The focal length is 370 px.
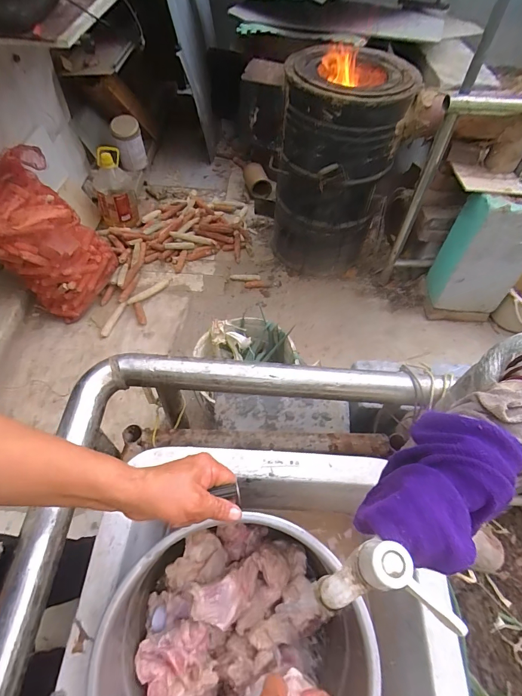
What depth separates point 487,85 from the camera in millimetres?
1108

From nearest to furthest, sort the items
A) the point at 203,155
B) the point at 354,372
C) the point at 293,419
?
the point at 354,372 < the point at 293,419 < the point at 203,155

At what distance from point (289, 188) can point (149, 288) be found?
0.708 m

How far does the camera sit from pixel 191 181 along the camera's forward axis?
2032mm

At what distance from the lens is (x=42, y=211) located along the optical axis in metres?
1.286

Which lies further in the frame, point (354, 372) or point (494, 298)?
point (494, 298)

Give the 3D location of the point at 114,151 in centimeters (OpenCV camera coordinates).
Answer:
(-61.1, -82.4, 153.4)

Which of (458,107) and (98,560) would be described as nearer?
(98,560)

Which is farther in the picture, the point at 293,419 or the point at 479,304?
the point at 479,304

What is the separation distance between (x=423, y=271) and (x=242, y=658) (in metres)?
1.547

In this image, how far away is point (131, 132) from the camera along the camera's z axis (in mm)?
1796

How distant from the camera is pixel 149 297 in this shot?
5.091ft

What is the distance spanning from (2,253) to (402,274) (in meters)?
1.577

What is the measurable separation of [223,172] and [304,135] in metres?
0.984

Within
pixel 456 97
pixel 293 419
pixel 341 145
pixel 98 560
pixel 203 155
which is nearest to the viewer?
pixel 98 560

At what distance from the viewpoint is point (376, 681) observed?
1.192ft

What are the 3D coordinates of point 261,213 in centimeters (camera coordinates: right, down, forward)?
(0.5, -71.9, 195.6)

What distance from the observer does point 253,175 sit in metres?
1.989

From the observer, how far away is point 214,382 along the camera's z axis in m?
0.548

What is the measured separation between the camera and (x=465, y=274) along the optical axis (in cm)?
133.3

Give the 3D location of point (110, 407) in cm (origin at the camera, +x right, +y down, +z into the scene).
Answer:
(-53.0, 21.1, 128.9)

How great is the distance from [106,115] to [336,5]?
3.694 feet

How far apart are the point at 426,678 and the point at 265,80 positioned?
1.609 m
